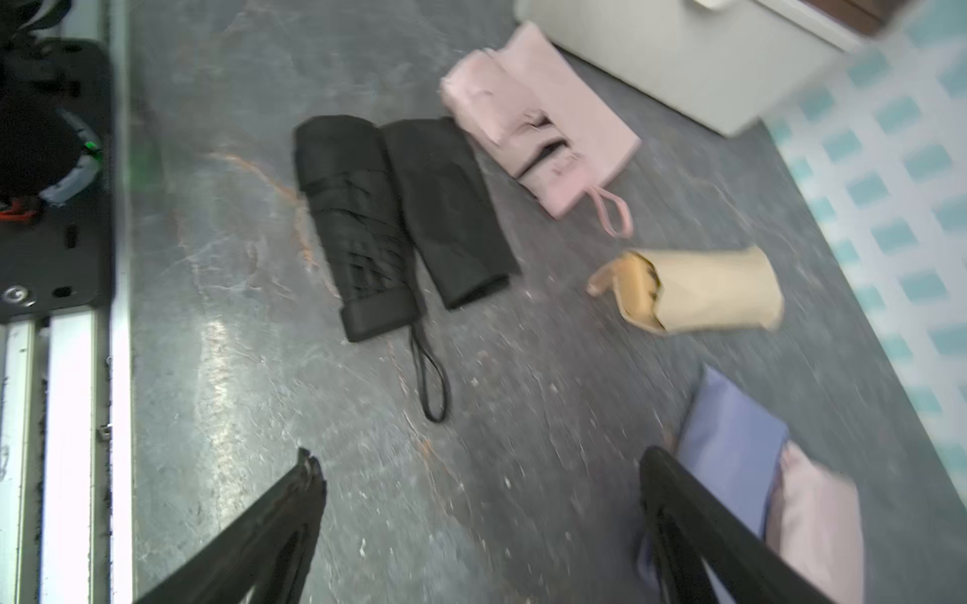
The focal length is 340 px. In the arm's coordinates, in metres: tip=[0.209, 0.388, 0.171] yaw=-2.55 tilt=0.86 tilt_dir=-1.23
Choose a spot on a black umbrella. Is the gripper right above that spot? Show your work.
Black umbrella: pixel (356, 220)
Spot straight below the gripper: (415, 451)
Error right in the picture ≈ -0.056 m
Error up in the picture ≈ 0.144 m
Picture right, in the arm's axes = (cos(yaw), sin(yaw)) = (cos(-2.55), sin(-2.55)) = (-0.830, -0.558)
Picture up, in the arm's axes = (-sin(yaw), cos(yaw)) = (0.558, -0.830)
Move = error right × picture right + error up × picture up = -0.056 × (-0.830, -0.558) + 0.144 × (0.558, -0.830) = (0.127, -0.088) m
New position = tip + move = (0.209, 0.388) + (0.127, -0.088) = (0.336, 0.300) m
Distance to move = √(0.127² + (-0.088)²) = 0.155 m
Lined up (within 0.02 m)? 0.155 ≥ 0.02, so no
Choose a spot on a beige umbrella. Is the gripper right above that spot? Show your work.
Beige umbrella: pixel (701, 292)
Spot straight below the gripper: (415, 451)
Error right in the picture ≈ 0.240 m
Error up in the picture ≈ 0.122 m
Picture right, in the arm's axes = (cos(yaw), sin(yaw)) = (cos(-2.55), sin(-2.55)) = (-0.830, -0.558)
Picture up, in the arm's axes = (-sin(yaw), cos(yaw)) = (0.558, -0.830)
Move = error right × picture right + error up × picture up = 0.240 × (-0.830, -0.558) + 0.122 × (0.558, -0.830) = (-0.131, -0.235) m
New position = tip + move = (0.209, 0.388) + (-0.131, -0.235) = (0.078, 0.153) m
Distance to move = √((-0.131)² + (-0.235)²) = 0.269 m
Lined up (within 0.02 m)? 0.269 ≥ 0.02, so no
